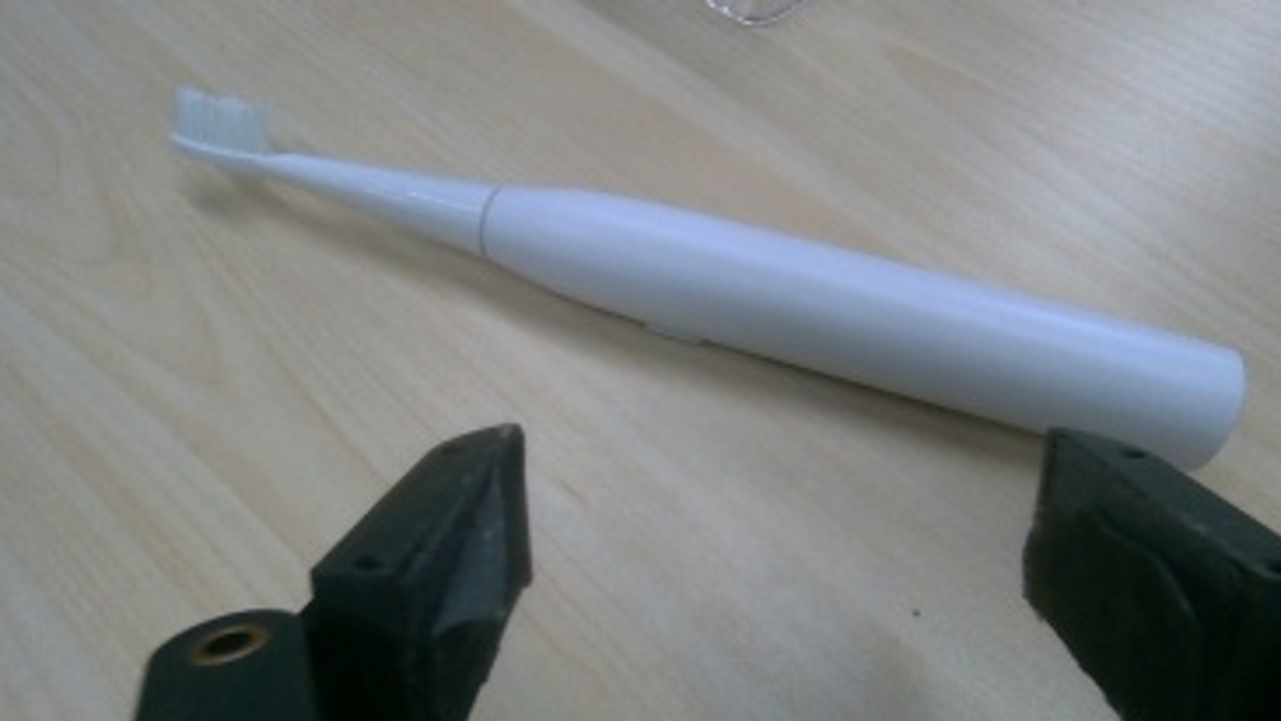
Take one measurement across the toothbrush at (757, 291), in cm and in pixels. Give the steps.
Actual size ≈ 22.9 cm
Endpoints: (169, 139), (1236, 416)
Size in pixels = √((1236 − 169)² + (416 − 139)²) = 1102 px
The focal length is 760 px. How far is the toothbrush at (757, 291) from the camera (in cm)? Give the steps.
Depth = focal length × actual size / size in pixels = 760 × 22.9 / 1102 = 15.8 cm
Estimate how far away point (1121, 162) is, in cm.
20.3
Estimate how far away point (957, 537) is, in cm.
14.5
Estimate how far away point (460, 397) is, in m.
0.156
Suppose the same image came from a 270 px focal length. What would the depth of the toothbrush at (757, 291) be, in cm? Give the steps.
Depth = focal length × actual size / size in pixels = 270 × 22.9 / 1102 = 5.6 cm
